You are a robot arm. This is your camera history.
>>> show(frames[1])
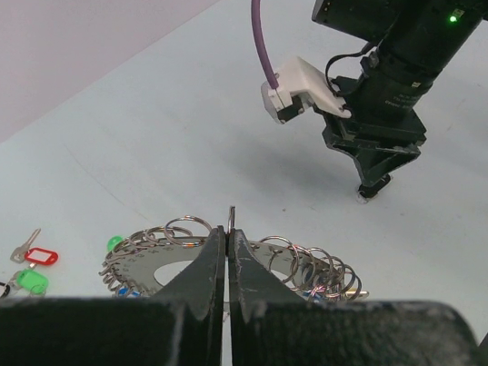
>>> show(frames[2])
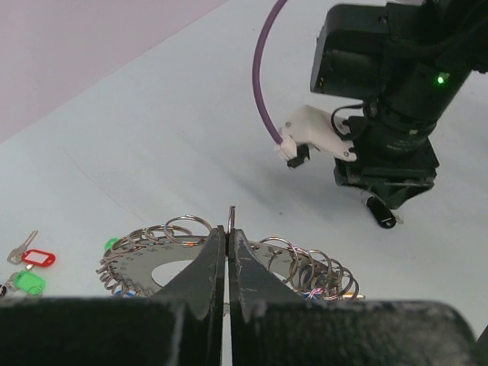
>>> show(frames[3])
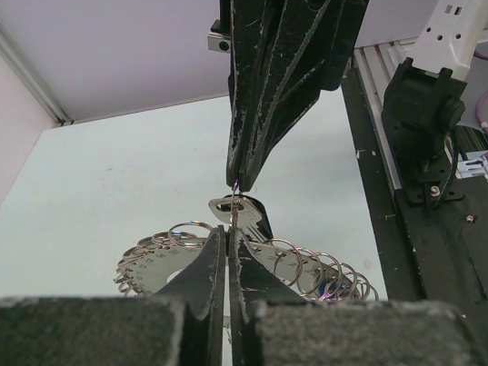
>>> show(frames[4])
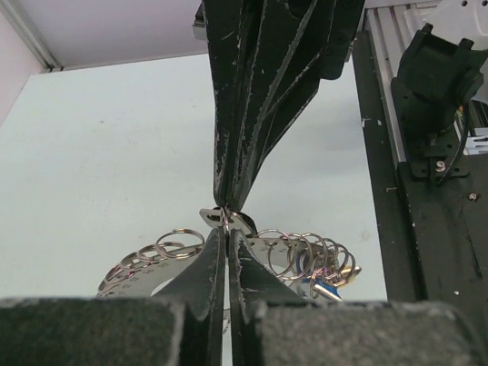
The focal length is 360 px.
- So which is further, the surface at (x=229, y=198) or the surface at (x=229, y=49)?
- the surface at (x=229, y=198)
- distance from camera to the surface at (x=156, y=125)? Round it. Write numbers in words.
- sixty-four centimetres
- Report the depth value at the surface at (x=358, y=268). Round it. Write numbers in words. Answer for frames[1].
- forty-one centimetres
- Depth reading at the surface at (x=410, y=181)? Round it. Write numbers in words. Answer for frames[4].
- forty-eight centimetres
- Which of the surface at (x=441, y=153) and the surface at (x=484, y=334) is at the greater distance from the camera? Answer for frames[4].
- the surface at (x=441, y=153)
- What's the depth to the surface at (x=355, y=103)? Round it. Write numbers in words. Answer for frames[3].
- sixty-five centimetres
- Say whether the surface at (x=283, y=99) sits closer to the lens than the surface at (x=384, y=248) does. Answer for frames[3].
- yes
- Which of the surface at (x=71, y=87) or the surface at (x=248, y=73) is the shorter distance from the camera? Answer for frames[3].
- the surface at (x=248, y=73)
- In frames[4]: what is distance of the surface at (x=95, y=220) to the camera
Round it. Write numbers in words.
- fifty-four centimetres
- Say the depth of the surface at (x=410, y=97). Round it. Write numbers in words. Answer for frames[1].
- thirty-one centimetres
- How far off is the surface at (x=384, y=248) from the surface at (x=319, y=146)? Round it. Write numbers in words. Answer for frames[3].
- twenty-one centimetres
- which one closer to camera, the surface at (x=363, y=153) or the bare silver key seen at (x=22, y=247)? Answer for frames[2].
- the surface at (x=363, y=153)
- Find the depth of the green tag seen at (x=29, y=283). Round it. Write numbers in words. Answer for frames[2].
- forty-four centimetres
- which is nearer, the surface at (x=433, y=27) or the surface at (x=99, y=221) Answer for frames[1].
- the surface at (x=433, y=27)
